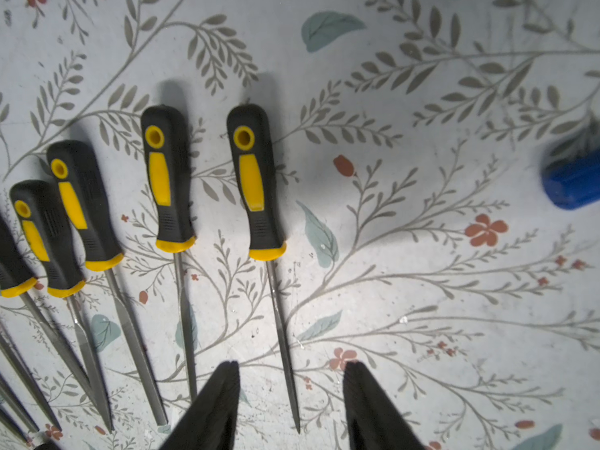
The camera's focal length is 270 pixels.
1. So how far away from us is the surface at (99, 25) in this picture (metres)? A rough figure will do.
0.11 m.
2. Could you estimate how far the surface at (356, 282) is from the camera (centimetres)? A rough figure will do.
13 cm.
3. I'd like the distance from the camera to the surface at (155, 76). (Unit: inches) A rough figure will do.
5 in.
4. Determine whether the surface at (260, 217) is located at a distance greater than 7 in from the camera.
No.
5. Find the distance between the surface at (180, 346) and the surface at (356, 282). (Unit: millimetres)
114 mm.
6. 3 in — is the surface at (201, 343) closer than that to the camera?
No.
